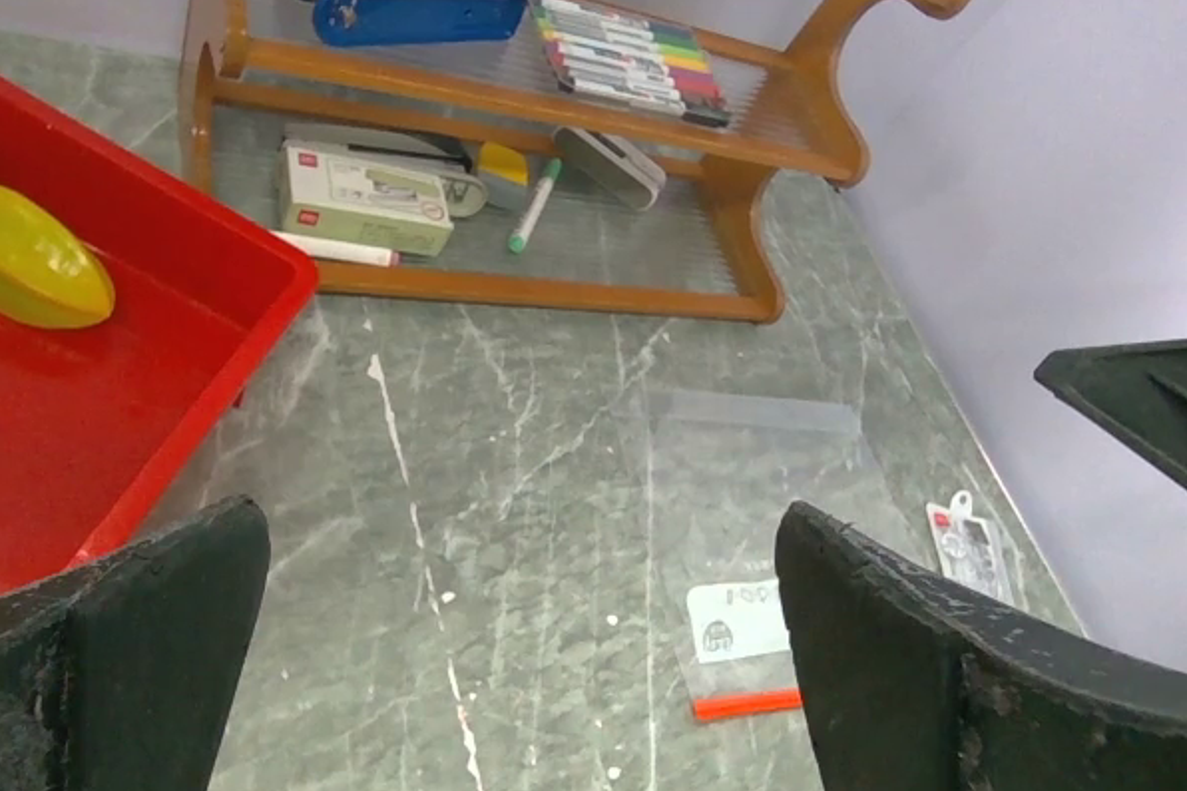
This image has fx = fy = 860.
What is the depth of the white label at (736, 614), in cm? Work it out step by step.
Physical size ≈ 5.1 cm
Edge pixels: (731, 584), (744, 657)
Size in the image = √((744 − 731)² + (657 − 584)²) = 74 px
Distance from the camera = focal length × physical size / size in the image = 860 × 5.1 / 74 = 59.3 cm
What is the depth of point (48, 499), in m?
0.44
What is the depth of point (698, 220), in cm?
83.5
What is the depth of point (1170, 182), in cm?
74.4
